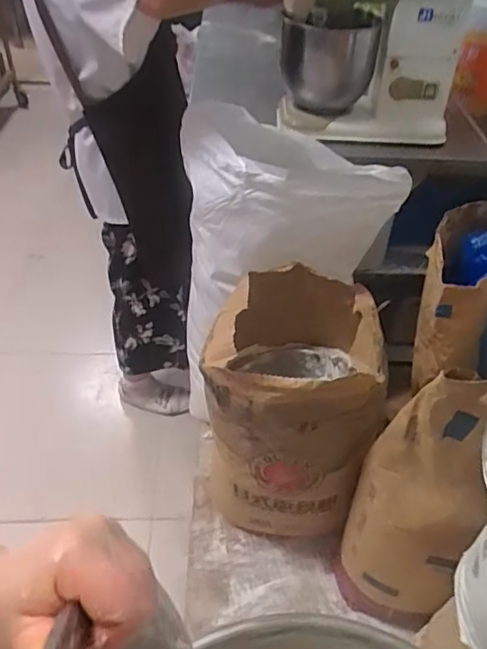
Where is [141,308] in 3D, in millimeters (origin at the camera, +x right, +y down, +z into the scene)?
(-264, -41, 1460)

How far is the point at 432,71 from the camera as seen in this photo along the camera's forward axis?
124.1cm

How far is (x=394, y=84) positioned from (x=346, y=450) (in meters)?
0.83

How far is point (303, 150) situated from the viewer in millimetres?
1197

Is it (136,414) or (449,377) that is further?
(136,414)

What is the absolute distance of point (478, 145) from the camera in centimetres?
132.0

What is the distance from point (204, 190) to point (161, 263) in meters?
0.32

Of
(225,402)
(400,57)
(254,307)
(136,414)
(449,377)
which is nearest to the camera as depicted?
(449,377)

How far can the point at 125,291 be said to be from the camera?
56.22 inches

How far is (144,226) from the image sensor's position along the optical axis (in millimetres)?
1279

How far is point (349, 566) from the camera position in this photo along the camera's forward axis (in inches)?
44.27

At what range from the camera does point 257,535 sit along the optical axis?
1.31 meters

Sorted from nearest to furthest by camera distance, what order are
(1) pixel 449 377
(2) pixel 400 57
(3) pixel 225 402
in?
1. (1) pixel 449 377
2. (3) pixel 225 402
3. (2) pixel 400 57

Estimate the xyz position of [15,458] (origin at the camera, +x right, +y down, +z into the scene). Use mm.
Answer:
(-721, 424, 1815)

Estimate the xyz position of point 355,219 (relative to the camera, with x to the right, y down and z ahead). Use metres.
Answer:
(0.216, -0.204, 1.078)

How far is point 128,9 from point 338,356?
0.74m

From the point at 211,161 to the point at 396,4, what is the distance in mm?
571

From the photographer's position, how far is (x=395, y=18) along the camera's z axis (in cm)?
120.7

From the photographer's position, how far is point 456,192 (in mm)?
1357

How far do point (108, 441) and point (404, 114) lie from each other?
1.26 m

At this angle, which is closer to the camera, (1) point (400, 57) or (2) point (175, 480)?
(1) point (400, 57)

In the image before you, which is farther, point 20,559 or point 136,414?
point 136,414

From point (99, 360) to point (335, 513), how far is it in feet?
3.28
